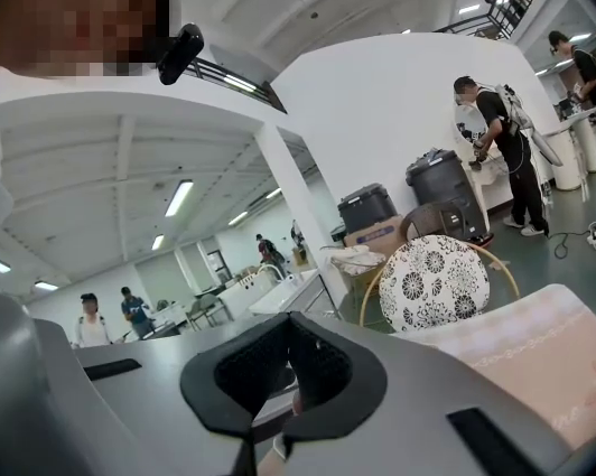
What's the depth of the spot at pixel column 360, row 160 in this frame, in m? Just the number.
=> 2.187
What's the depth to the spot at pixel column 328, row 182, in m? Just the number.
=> 2.533
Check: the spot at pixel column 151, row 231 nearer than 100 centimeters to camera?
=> no
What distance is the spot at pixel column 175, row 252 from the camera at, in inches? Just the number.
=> 177.2
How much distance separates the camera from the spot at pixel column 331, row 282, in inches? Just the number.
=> 74.9
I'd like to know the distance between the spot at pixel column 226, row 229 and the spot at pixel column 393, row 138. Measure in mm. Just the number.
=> 4988
